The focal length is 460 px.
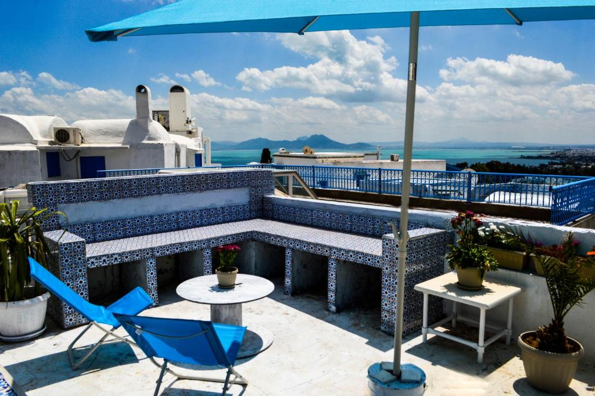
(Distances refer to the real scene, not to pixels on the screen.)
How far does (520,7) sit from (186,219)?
5.92m

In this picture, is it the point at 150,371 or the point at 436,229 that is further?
the point at 436,229

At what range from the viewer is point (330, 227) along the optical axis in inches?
285

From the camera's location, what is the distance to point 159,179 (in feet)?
23.0

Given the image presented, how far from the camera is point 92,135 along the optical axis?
2120 cm

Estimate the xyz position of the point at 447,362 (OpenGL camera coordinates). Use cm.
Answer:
(148, -162, -455)

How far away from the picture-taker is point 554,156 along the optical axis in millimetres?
56969

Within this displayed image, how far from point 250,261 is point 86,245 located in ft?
7.86

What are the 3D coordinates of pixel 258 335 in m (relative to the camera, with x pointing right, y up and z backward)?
(-0.44, -1.53, -5.13)

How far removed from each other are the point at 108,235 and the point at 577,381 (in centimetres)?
580

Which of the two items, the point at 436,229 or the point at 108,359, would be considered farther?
the point at 436,229

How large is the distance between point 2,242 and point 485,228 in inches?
207

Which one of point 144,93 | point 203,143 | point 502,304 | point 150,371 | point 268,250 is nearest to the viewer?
point 150,371

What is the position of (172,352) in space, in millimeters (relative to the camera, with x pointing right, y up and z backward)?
(-973, -1202, -3598)

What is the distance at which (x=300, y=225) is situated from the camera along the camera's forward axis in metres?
7.47

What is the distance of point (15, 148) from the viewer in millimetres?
16969

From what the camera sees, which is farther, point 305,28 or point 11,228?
point 11,228

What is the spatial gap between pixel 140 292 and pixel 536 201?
871 cm

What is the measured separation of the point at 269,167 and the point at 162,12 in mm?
12448

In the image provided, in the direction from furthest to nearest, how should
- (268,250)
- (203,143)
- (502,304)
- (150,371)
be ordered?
(203,143) → (268,250) → (502,304) → (150,371)

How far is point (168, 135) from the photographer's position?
2236 cm

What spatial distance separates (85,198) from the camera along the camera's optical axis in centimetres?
626

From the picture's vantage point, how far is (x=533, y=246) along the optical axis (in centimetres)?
503
